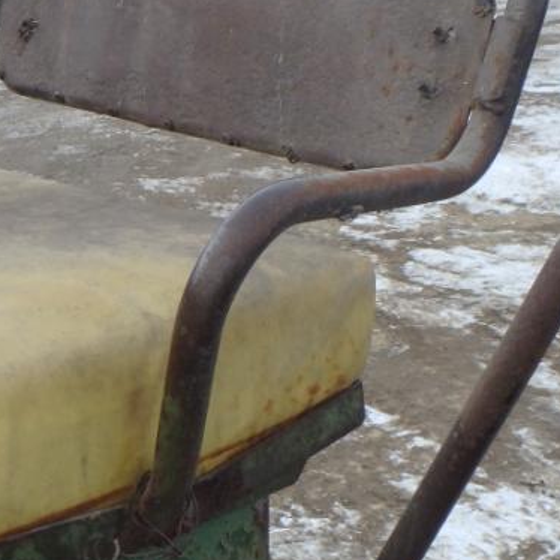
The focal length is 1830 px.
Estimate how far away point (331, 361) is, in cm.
122.2
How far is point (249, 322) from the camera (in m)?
1.158
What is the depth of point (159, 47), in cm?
154.4
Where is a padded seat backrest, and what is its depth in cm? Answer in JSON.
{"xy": [249, 54], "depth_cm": 145.2}
